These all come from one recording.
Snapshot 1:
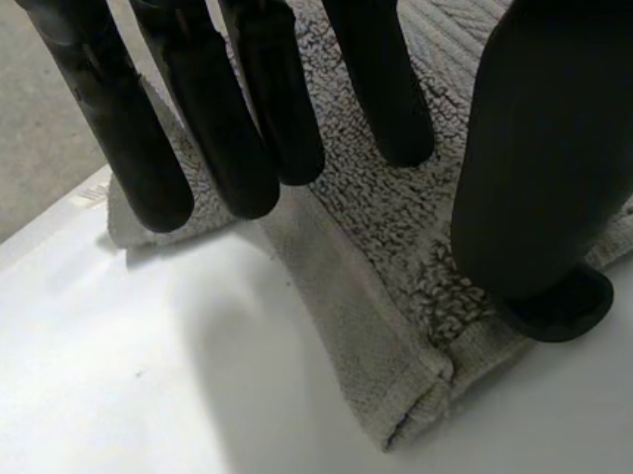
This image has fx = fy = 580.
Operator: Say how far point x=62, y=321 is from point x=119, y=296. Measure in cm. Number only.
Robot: 3.6
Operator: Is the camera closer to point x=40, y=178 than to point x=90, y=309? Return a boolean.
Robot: false
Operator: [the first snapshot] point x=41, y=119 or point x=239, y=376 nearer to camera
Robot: point x=239, y=376
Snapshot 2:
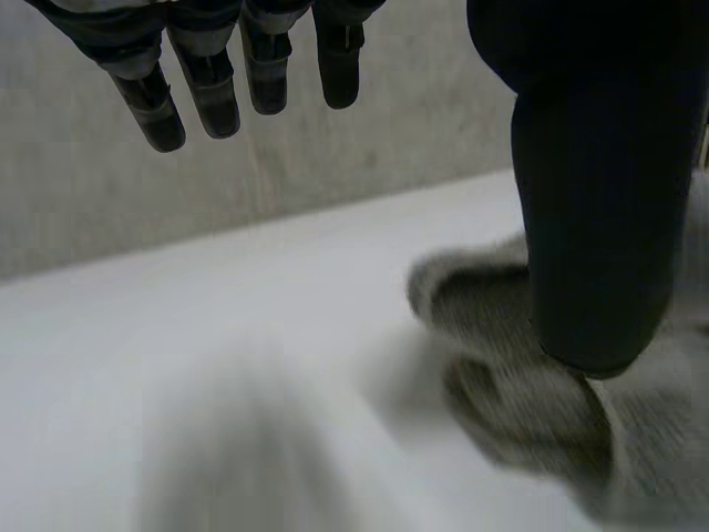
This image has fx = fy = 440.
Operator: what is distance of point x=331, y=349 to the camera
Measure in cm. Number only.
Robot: 37.7
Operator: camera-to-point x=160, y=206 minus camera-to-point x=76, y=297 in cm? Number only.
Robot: 13.5
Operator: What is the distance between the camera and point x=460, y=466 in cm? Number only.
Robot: 26.2
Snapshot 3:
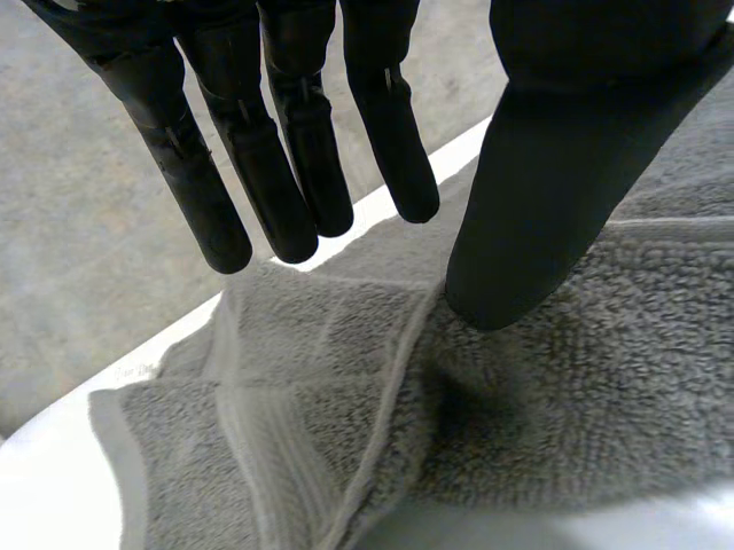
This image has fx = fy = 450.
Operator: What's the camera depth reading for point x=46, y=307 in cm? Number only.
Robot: 54.5
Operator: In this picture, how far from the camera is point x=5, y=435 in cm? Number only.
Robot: 53.7
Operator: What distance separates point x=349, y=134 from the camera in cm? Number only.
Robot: 66.1
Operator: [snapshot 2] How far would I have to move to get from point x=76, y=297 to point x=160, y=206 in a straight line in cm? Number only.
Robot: 19.2
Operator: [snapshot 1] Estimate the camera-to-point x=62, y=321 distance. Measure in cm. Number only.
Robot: 26.0
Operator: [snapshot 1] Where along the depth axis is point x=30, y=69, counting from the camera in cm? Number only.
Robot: 54.0
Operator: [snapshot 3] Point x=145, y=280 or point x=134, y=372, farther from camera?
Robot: point x=145, y=280
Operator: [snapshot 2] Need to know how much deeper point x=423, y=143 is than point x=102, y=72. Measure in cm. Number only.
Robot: 23.5
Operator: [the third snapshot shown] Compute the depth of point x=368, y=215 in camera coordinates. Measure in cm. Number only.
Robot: 57.8
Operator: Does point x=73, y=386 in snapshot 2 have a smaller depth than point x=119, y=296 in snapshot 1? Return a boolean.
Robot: false
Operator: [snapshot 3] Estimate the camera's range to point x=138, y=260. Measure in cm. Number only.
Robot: 57.7
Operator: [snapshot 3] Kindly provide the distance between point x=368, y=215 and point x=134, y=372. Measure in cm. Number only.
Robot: 32.7
